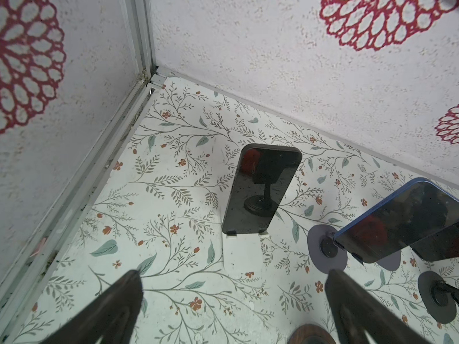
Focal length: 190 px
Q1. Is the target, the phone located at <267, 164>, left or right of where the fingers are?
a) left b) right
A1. b)

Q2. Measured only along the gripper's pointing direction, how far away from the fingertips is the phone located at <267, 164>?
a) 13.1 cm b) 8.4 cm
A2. a)

